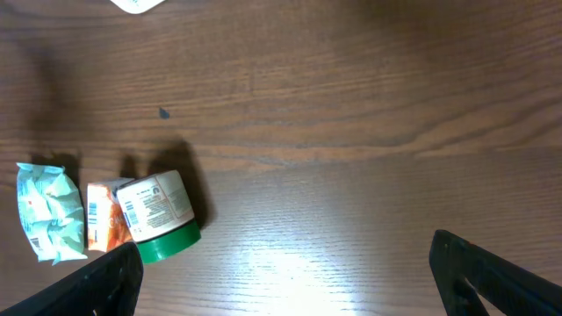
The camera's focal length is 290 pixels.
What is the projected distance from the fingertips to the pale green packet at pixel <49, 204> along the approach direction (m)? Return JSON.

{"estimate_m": 0.217}

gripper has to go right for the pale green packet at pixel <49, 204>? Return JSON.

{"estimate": false}

